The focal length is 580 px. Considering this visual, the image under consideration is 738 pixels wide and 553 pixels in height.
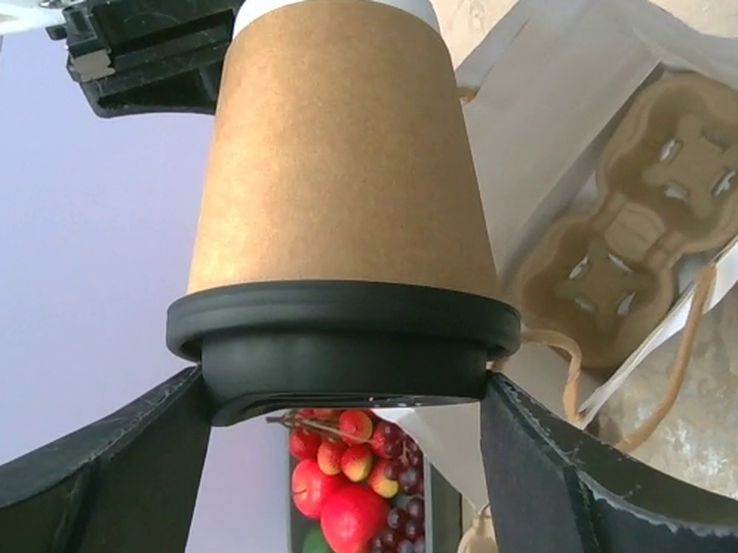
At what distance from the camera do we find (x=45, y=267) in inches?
24.17

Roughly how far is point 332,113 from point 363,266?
0.038 m

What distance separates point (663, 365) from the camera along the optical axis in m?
0.444

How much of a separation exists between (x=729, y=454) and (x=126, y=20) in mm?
448

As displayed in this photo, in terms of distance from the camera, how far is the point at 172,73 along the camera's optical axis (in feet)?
0.578

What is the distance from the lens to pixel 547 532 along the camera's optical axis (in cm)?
8.5

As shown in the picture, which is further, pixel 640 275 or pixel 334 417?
pixel 334 417

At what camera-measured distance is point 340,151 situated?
0.126 m

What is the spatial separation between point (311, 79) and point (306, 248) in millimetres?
44

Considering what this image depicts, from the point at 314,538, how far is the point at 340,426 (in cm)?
14.1

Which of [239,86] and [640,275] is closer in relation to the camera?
[239,86]

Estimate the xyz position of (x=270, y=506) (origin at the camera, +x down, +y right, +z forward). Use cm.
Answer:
(29.8, -12.8, 74.6)

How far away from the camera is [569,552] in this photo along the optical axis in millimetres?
76

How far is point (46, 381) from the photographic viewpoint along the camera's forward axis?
60.3cm

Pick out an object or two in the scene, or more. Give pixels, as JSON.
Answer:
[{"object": "tan two-hole cup carrier", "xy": [649, 234]}]

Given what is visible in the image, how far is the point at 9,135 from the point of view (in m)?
0.606

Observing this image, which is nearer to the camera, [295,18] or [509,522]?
[509,522]

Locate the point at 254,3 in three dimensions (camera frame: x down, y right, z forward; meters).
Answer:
(-0.072, -0.030, 0.153)
